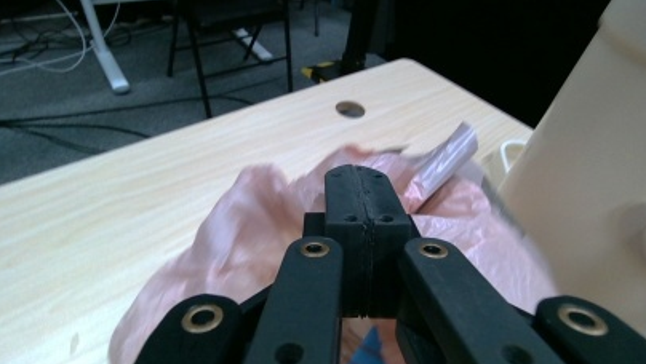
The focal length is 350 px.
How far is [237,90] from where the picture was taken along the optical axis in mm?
1688

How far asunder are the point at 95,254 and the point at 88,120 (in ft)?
4.376

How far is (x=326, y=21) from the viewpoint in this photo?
2.411 metres

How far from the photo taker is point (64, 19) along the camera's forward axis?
1.794 meters

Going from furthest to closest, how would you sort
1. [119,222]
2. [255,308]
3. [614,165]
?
[119,222] > [614,165] > [255,308]

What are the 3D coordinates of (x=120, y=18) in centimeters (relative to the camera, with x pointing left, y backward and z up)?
(113.2, -192.2, 91.8)

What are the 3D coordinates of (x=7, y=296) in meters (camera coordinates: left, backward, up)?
(0.275, -0.302, -0.100)

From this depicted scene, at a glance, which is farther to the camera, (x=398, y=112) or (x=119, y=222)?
(x=398, y=112)

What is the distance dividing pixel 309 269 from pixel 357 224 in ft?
0.063

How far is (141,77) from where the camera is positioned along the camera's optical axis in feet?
5.478

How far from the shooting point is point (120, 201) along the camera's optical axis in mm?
385

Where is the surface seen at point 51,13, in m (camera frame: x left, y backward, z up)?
(1.380, -1.751, 0.860)

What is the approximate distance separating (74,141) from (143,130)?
9.53 inches

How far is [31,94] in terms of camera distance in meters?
1.468

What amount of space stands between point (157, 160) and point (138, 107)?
126.1 centimetres

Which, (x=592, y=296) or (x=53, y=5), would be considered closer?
(x=592, y=296)

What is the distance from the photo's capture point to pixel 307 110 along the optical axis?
0.555m

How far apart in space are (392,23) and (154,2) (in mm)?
1375

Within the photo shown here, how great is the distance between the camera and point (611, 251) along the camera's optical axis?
0.510 feet

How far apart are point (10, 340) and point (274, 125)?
36.7 centimetres

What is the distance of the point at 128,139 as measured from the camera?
1.358 meters

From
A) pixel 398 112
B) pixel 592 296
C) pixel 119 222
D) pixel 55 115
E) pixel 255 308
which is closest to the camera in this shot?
pixel 255 308

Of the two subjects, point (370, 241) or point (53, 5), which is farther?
point (53, 5)
